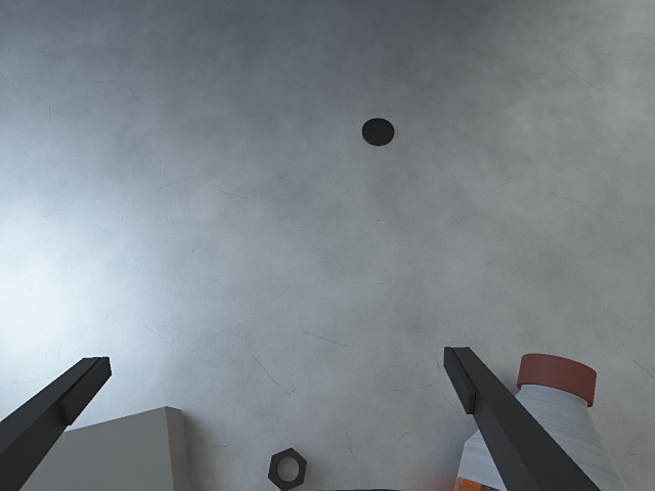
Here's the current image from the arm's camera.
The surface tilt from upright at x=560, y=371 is 74 deg.
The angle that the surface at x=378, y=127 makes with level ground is 0 deg.
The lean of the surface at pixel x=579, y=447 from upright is 57 deg.
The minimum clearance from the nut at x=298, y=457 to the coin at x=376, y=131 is 17.8 centimeters.
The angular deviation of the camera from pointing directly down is 23 deg.
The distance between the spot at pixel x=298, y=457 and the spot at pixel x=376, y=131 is 19.1 centimeters.
